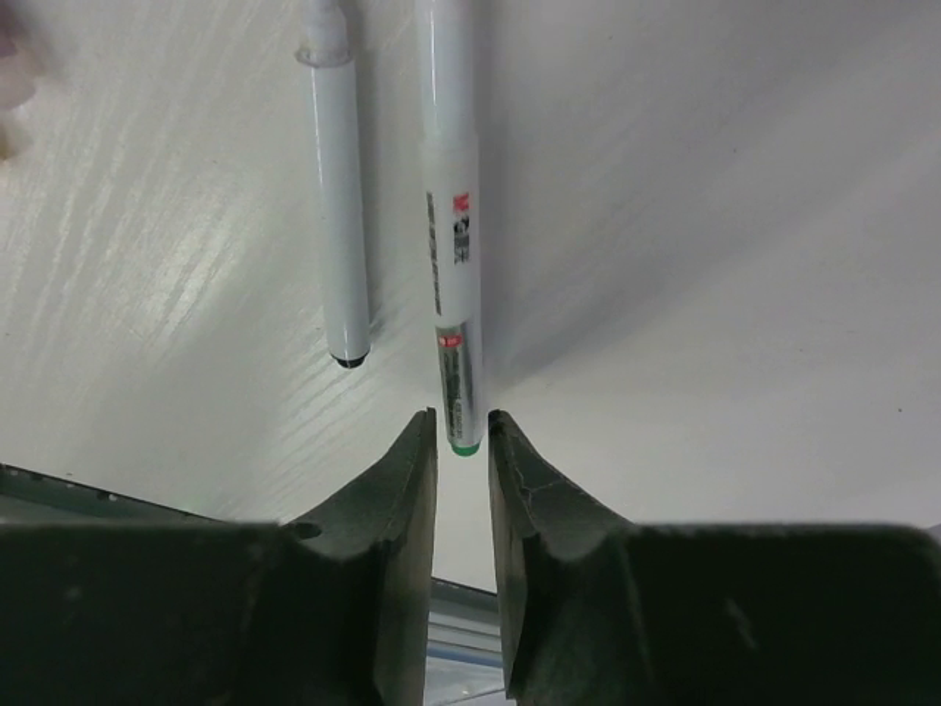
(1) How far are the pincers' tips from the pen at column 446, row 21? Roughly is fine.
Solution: 9 cm
